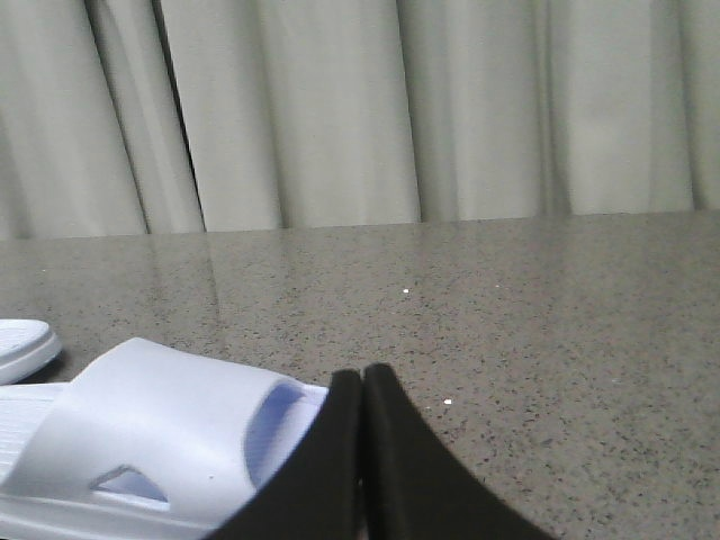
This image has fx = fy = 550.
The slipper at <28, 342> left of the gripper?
Yes.
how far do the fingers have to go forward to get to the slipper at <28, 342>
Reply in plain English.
Along the tool axis, the slipper at <28, 342> sits beyond the tool tip by 21.3 cm.
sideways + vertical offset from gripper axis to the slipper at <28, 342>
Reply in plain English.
To center the slipper at <28, 342> on the tool axis, the gripper moves 20.9 cm to the left and 10.1 cm down.
